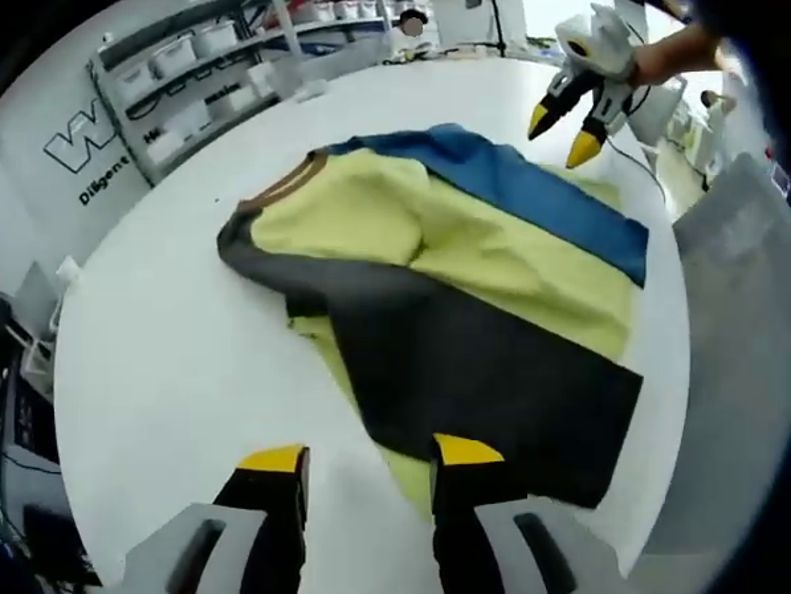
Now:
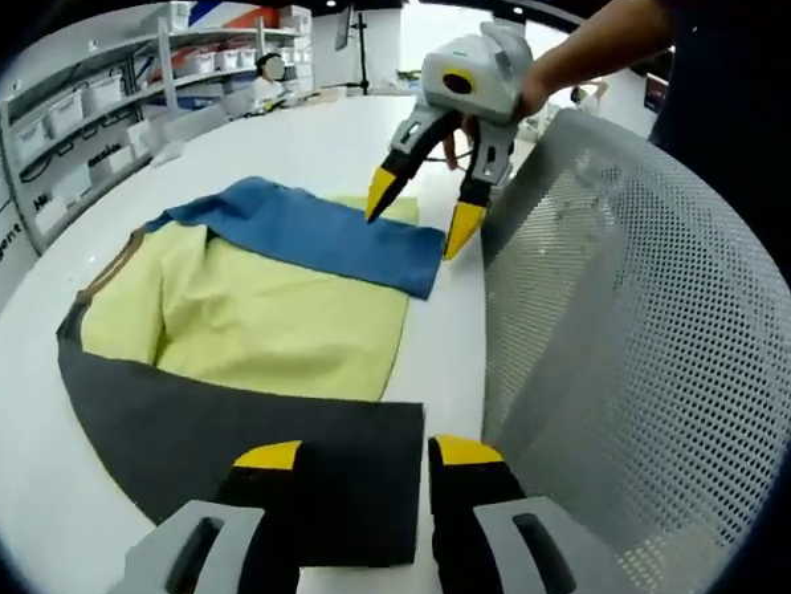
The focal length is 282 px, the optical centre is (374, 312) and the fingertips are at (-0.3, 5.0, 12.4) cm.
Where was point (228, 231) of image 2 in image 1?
[445, 171]
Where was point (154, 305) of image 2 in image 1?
[403, 215]
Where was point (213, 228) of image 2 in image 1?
[427, 164]
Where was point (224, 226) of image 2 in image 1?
[438, 164]
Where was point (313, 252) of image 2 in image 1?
[547, 217]
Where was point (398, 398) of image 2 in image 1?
[632, 368]
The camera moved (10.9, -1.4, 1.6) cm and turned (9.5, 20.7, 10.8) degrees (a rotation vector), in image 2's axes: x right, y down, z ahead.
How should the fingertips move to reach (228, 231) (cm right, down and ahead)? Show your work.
Match in image 1: (445, 171)
Lens distortion: too large to triangulate
Estimated depth ~ 26.8 cm
Right of the camera ~ -15.8 cm
Down from the camera ~ -8.8 cm
From the fingertips = (right, down, depth) - fingertips = (-15.8, -8.8, 26.8) - (-0.3, 5.0, 12.4) = (-15.5, -13.8, 14.4) cm
Between the fingers? no
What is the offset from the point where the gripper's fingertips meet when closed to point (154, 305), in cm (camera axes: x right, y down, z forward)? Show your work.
Match in image 1: (403, 215)
Lens distortion: too large to triangulate
Estimated depth ~ 17.4 cm
Right of the camera ~ -17.5 cm
Down from the camera ~ -0.5 cm
From the fingertips = (right, down, depth) - fingertips = (-17.5, -0.5, 17.4) - (-0.3, 5.0, 12.4) = (-17.2, -5.5, 5.0) cm
Between the fingers? no
